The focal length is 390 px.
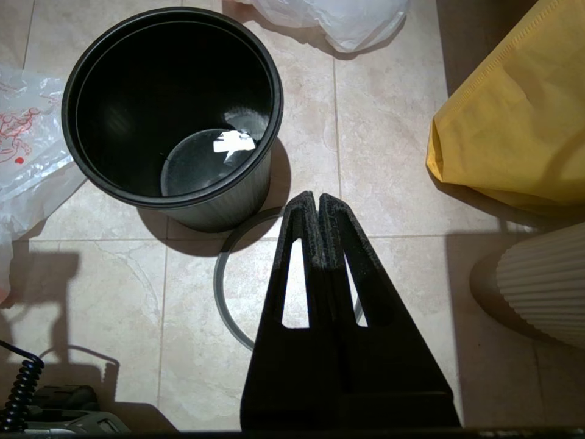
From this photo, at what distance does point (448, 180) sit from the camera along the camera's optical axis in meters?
0.649

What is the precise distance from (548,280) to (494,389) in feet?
0.814

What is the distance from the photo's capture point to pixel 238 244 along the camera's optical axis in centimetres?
67.4

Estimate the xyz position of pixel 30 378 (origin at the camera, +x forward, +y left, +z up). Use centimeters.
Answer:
(38.4, 26.5, -16.0)

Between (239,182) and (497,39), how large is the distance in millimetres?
642

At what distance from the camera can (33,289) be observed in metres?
0.653

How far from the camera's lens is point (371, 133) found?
0.720 metres

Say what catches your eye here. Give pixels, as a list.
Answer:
- hoop (220, 292)

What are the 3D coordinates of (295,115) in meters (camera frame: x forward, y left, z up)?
(0.729, -0.005, 0.194)

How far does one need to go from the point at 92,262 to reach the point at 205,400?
302 millimetres

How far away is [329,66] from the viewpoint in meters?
0.751

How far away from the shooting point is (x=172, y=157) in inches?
27.24

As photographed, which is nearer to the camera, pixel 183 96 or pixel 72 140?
pixel 72 140

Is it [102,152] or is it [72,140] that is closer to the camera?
[72,140]

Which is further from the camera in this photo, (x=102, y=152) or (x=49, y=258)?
(x=49, y=258)

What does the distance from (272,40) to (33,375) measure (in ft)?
2.212

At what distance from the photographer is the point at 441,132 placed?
0.661 meters

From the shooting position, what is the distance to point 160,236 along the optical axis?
676mm
